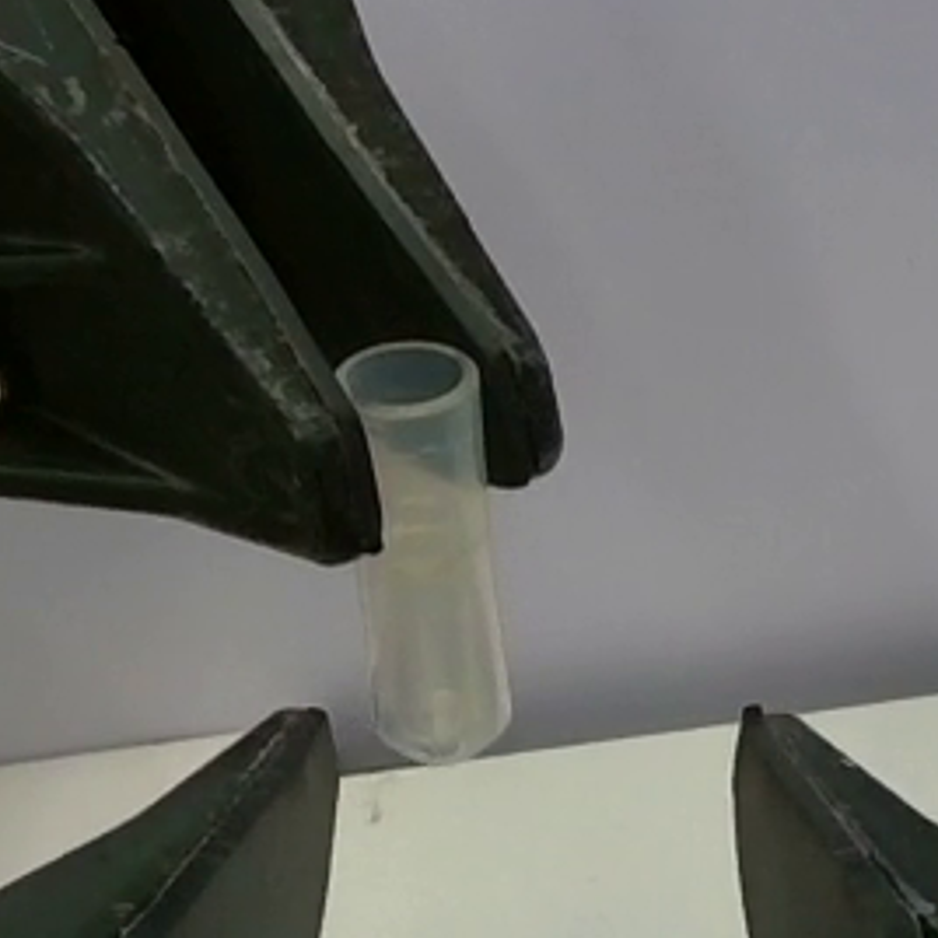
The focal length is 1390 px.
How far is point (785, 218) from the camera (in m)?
0.57
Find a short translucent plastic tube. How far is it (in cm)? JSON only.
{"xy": [418, 397], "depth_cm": 11.9}
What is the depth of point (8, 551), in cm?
67.7
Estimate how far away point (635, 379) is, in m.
0.61
